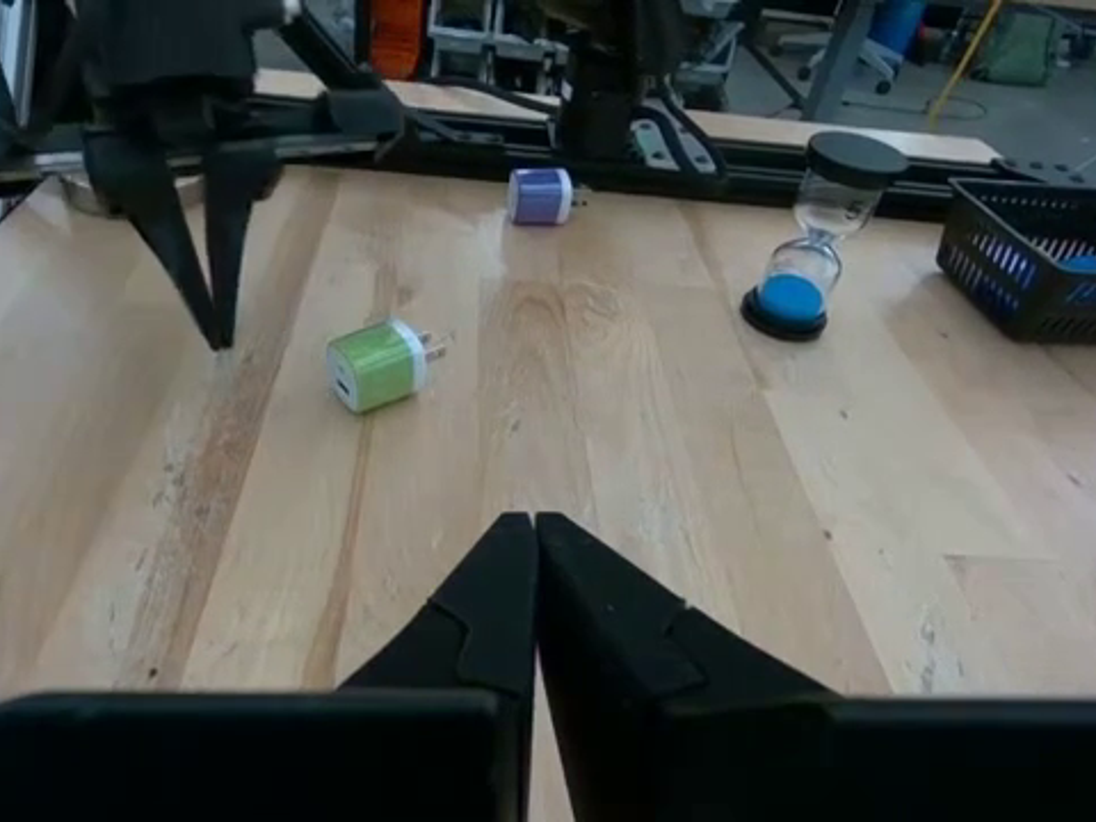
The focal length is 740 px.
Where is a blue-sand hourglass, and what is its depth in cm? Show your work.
Position in the image: (857, 163)
Edge pixels: (767, 331), (866, 138)
Size in pixels = √((866 - 767)² + (331 - 138)²) = 217 px
Physical size ≈ 10.4 cm
Depth = focal length × physical size / size in pixels = 740 × 10.4 / 217 = 35.5 cm
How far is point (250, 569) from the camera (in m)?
0.263
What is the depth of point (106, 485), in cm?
28.6
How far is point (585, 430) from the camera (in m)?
0.334
